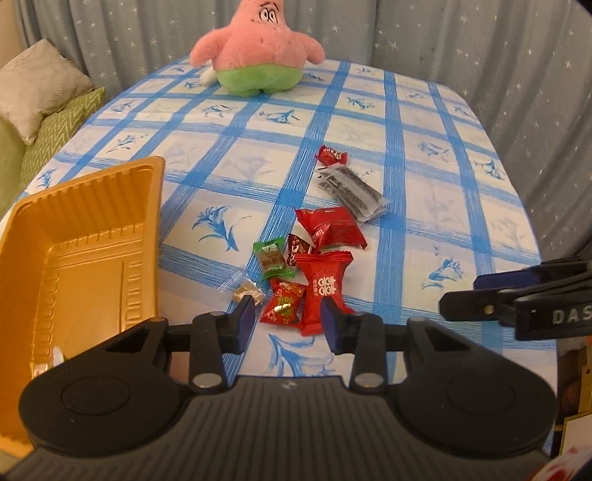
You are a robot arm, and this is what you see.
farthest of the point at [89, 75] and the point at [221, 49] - the point at [89, 75]
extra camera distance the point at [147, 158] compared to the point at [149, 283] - 8 centimetres
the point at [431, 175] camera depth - 33 centimetres
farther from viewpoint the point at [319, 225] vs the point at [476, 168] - the point at [476, 168]
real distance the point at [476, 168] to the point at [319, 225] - 30 centimetres
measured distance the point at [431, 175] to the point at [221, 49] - 38 centimetres
